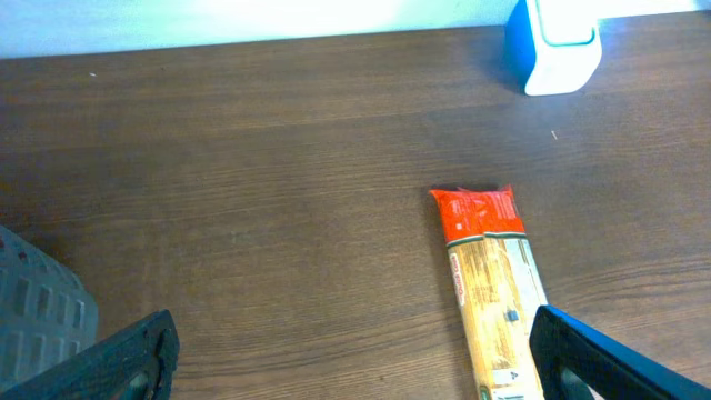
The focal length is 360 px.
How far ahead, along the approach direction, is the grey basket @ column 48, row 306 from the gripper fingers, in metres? 0.127 metres forward.
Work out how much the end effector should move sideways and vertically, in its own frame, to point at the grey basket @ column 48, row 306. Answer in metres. 0.224 metres left, then 0.110 metres down.
